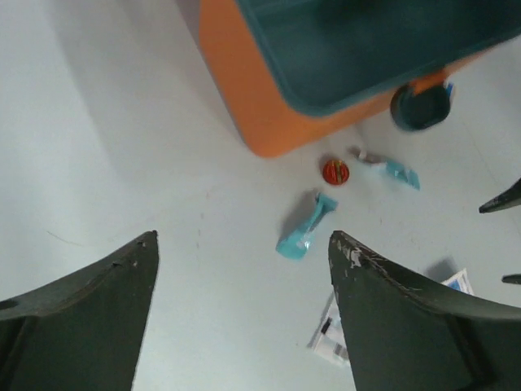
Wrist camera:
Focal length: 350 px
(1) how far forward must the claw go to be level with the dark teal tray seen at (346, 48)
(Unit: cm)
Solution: ~16.4 centimeters.
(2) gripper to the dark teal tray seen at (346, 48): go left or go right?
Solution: Right.
